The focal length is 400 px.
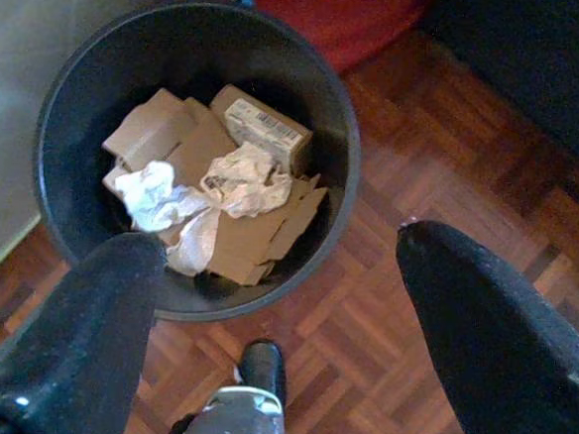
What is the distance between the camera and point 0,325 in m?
0.633

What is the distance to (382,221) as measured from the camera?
2.103ft

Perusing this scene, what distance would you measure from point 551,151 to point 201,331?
0.625 m

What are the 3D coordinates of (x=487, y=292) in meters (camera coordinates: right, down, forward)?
(0.034, 0.013, 0.069)

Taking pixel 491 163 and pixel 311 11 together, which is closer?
pixel 311 11

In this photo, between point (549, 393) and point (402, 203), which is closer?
point (549, 393)

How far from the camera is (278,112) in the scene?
48.3cm

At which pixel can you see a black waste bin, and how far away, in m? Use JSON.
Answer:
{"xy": [83, 106], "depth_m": 0.394}

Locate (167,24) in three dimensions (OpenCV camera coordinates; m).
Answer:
(-0.117, -0.184, 0.383)

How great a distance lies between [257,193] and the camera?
0.491 m

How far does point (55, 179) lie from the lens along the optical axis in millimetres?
377

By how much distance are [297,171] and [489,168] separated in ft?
1.140

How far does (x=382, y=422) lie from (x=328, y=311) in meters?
0.186

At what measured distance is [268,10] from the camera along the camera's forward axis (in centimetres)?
41.3

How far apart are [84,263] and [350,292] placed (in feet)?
1.900

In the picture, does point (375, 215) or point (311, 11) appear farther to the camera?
point (375, 215)

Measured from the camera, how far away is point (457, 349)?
0.078 metres

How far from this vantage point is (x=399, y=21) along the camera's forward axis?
60.4cm
